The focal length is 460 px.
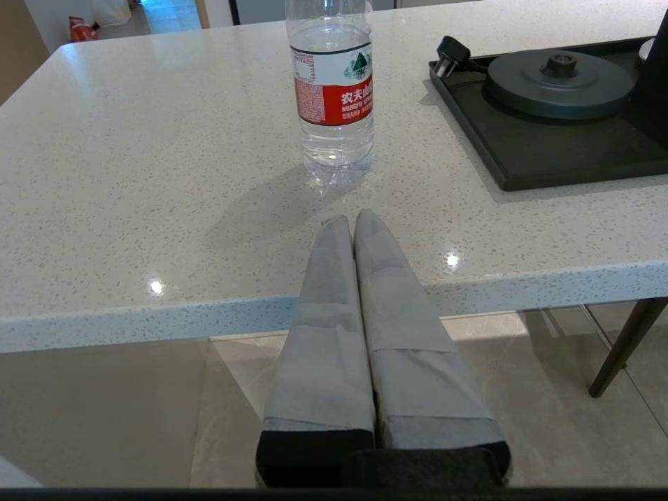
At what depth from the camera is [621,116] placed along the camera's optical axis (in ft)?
1.547

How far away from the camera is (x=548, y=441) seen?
1150 mm

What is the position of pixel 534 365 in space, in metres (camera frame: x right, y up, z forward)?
(0.553, -0.318, 1.293)

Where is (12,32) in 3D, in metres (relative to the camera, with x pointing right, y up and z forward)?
(-1.846, 1.251, 2.547)

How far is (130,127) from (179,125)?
0.197 feet

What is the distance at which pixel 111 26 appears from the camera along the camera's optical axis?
407.2cm

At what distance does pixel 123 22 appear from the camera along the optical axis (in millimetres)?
4155

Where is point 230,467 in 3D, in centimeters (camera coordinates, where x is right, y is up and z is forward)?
(-26.1, -54.8, 114.0)

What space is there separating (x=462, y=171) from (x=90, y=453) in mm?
662

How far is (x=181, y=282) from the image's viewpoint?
342mm

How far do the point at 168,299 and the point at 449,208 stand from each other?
0.772 feet

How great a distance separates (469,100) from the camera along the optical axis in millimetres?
514

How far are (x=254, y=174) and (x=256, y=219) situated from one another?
6.8 centimetres

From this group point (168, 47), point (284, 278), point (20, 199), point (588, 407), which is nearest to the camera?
point (284, 278)

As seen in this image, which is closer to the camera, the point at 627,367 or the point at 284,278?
the point at 284,278

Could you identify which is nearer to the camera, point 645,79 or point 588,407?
point 645,79

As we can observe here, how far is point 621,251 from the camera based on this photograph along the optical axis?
0.342m

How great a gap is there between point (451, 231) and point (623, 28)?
19.28 inches

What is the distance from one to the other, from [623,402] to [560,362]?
0.547ft

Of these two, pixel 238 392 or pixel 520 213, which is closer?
pixel 520 213

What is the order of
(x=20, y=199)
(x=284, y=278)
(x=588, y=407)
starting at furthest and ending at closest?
(x=588, y=407) > (x=20, y=199) > (x=284, y=278)

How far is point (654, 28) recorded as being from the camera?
2.061 ft

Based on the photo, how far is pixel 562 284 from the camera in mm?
337
